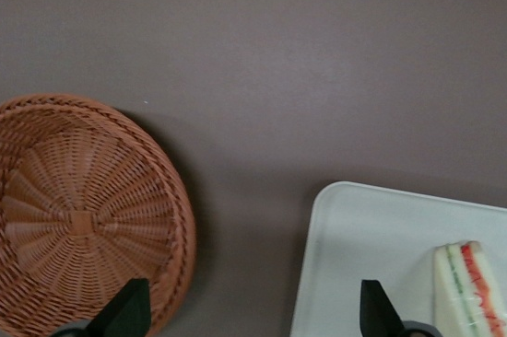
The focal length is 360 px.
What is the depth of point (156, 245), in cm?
41.8
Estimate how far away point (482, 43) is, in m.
0.372
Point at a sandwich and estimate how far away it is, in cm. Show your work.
Pixel: (472, 295)
Endpoints: (433, 309), (500, 290)
Apparent size = sqrt((500 - 433)^2 + (309 - 290)^2) = 70 px
Actual size ≈ 7.6 cm
Distance from the camera = focal length * actual size / apparent size = 360 * 7.6 / 70 = 39.1 cm
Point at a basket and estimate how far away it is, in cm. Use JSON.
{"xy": [79, 221], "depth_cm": 42.1}
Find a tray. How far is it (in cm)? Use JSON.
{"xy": [375, 258], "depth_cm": 40.8}
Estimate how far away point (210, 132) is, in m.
0.407
